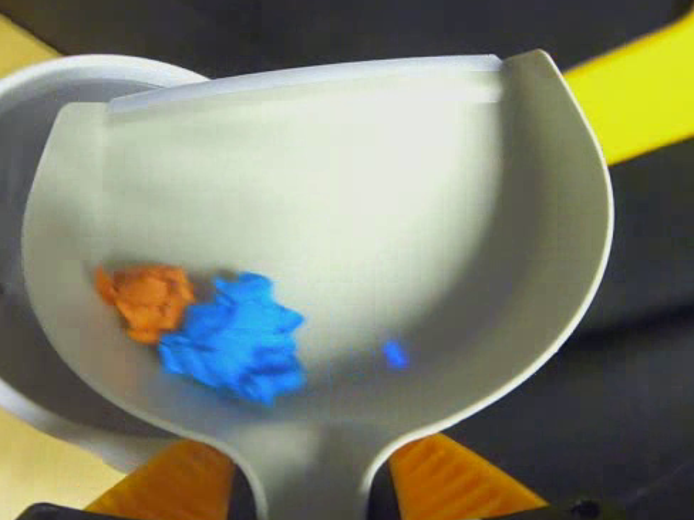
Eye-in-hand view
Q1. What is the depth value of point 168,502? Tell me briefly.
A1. From the lens, point 168,502 is about 90 mm away.

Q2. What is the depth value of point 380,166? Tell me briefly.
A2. From the lens, point 380,166 is about 172 mm away.

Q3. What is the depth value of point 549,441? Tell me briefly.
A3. From the lens, point 549,441 is about 658 mm away.

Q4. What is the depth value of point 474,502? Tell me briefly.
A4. From the lens, point 474,502 is about 92 mm away.

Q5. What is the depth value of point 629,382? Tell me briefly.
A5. From the lens, point 629,382 is about 600 mm away.

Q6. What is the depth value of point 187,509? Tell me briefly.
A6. From the lens, point 187,509 is about 88 mm away.

